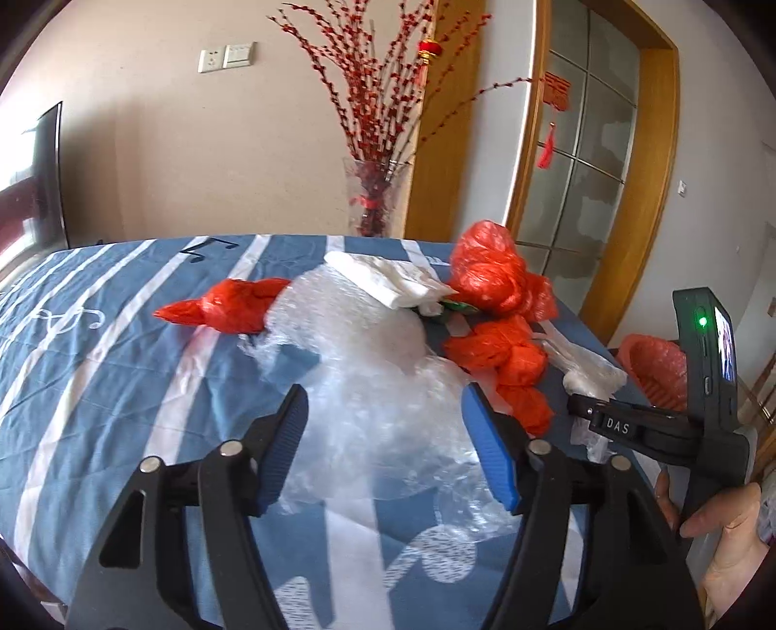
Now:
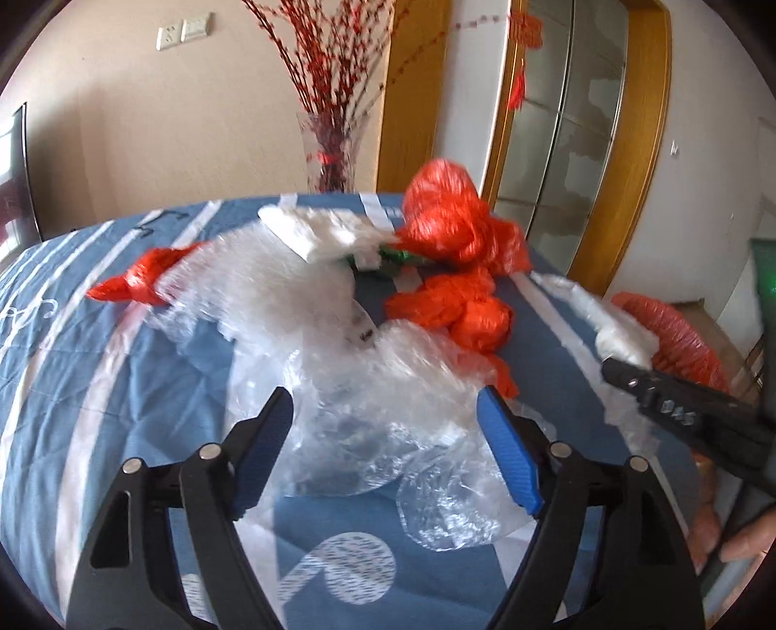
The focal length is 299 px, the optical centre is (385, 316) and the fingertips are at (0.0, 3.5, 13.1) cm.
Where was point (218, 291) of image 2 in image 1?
[308, 328]
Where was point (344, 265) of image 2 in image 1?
[412, 311]
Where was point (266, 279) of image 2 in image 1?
[352, 321]
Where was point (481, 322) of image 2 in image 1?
[524, 363]
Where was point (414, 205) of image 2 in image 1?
[462, 259]
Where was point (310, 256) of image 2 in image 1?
[393, 304]
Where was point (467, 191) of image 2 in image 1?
[509, 249]
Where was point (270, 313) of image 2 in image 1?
[358, 351]
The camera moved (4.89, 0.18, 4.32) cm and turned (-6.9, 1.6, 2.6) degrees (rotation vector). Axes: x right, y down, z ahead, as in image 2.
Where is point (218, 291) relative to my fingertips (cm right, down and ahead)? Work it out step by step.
In image 1: (308, 328)
Lens distortion: too large to triangulate
Depth by eye: about 16.8 cm
Right of the camera: about -10.6 cm
Down from the camera: about -1.6 cm
From the fingertips = (right, down, depth) - fingertips = (-10.6, -1.6, 16.8) - (0.0, 3.5, 13.1) = (-10.6, -5.1, 3.7) cm
Would closing now pinch that exact spot? no
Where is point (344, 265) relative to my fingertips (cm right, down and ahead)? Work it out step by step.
In image 1: (412, 311)
Lens distortion: small
With the camera's turn undone = (412, 311) rotated by (6.9, -1.6, -2.6) degrees = (403, 274)
Shift in x = 403 - 344 = 59 px
Pixels from centre = 403 - 385 = 18 px
Depth = (focal length * move right - pixels from centre * move ahead) / shift = (299 * 4.89 - 18 * 4.32) / 59 = (1462.11 - 77.76) / 59 = 1384.35 / 59 = 23.5 cm
Right of the camera = (x - centre x) * depth / focal length = (344 - 385) * 23.5 / 299 = -3.2 cm
Down from the camera = (y - centre y) * depth / focal length = (265 - 316) * 23.5 / 299 = -4.0 cm
From the fingertips = (right, down, depth) - fingertips = (-3.2, -4.0, 23.5) - (0.0, 3.5, 13.1) = (-3.2, -7.5, 10.4) cm
Would closing now pinch that exact spot? no
